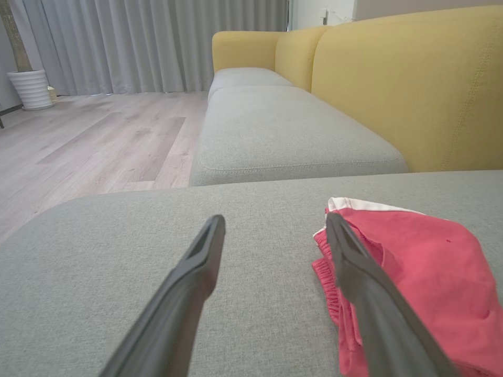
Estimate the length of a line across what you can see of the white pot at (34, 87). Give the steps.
Physical size ~ 28.6 cm
Edges: (17, 92), (47, 85)
Apparent size = sqrt((47 - 17)**2 + (92 - 85)**2) = 31 px
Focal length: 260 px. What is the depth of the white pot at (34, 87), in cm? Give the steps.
Depth = focal length * physical size / apparent size = 260 * 28.6 / 31 = 239.9 cm
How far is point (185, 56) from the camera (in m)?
3.270
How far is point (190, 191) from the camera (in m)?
0.431
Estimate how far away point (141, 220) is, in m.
0.348
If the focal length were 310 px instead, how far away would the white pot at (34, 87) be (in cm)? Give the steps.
Depth = focal length * physical size / apparent size = 310 * 28.6 / 31 = 286.0 cm
